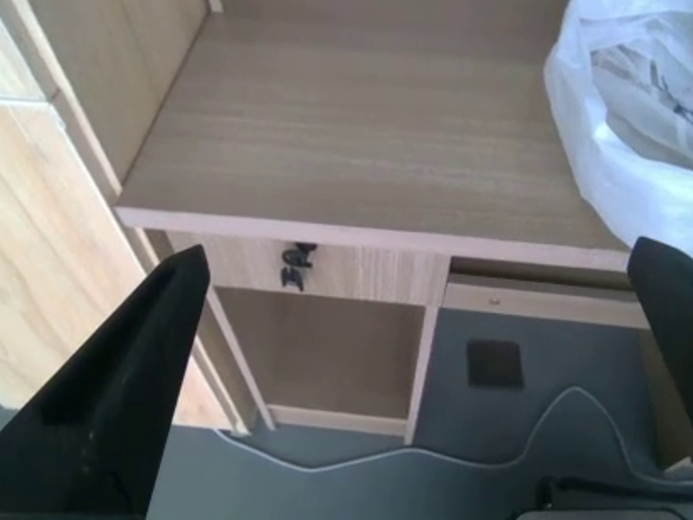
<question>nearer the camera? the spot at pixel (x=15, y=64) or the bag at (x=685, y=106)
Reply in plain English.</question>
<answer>The spot at pixel (x=15, y=64) is closer.</answer>
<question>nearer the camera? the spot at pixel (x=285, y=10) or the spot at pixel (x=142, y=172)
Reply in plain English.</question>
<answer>The spot at pixel (x=142, y=172) is closer.</answer>
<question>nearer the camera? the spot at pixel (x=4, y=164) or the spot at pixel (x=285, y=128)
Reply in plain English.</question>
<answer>The spot at pixel (x=4, y=164) is closer.</answer>
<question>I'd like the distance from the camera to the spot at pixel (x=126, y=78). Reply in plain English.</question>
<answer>Depth: 20.0 inches.</answer>
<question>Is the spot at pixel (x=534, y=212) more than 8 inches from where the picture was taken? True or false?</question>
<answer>True</answer>
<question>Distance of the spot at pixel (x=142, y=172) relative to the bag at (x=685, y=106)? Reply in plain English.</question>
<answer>Roughly 20.9 inches in a straight line.</answer>
